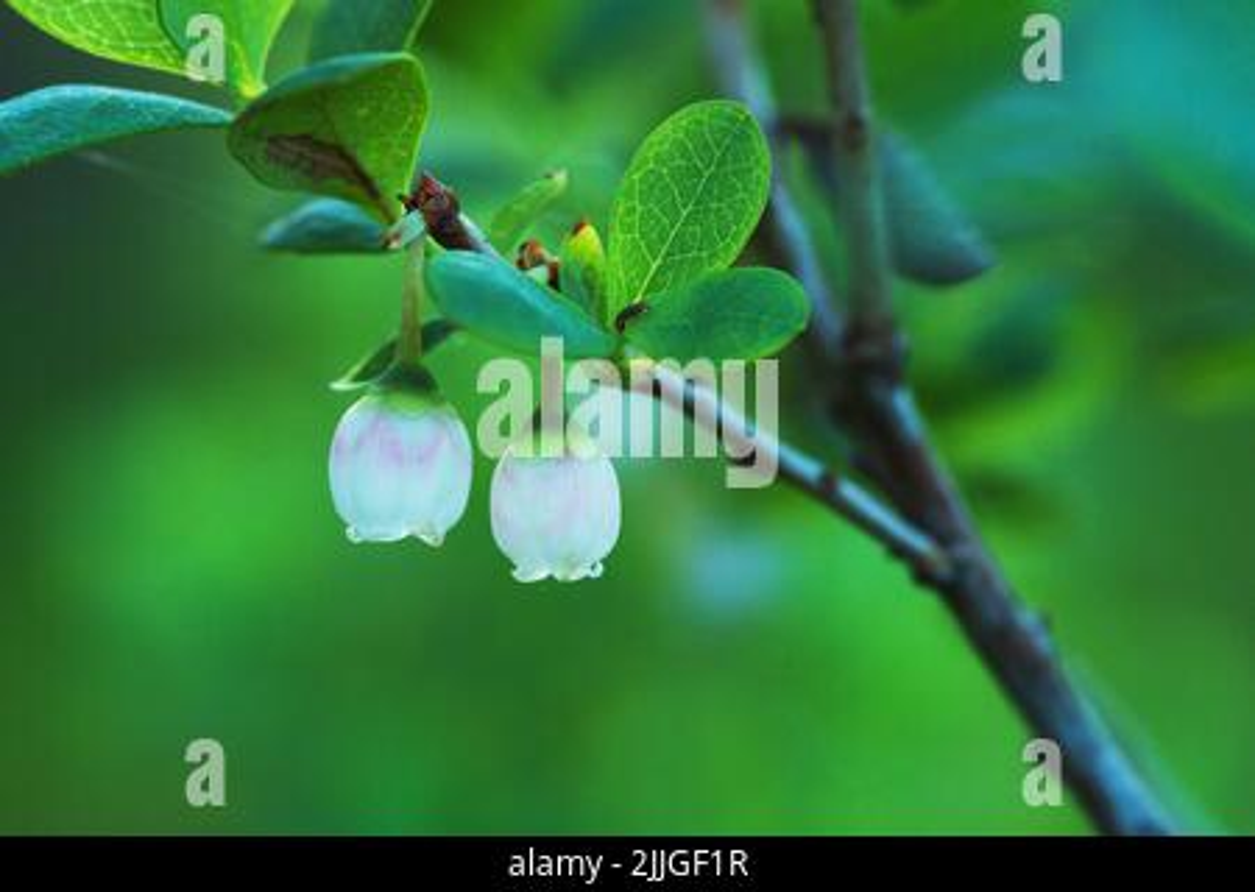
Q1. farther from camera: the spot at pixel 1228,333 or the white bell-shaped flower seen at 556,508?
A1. the spot at pixel 1228,333

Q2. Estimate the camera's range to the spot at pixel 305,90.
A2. approximately 0.103 m

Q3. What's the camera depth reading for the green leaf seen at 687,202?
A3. approximately 0.108 m

